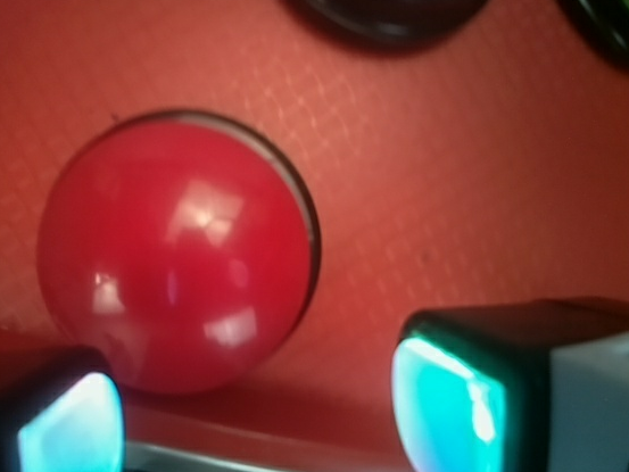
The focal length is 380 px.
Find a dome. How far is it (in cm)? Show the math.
Position in the image: (175, 279)
Edges: (74, 157), (281, 341)
Span in pixels = √((281 − 74)² + (341 − 157)²) = 277 px
True span ≈ 7.2 cm
Depth = focal length × true span / span in pixels = 380 × 7.2 / 277 = 9.9 cm
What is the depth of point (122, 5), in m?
0.122
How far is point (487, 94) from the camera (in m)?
0.133
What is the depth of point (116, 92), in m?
0.122
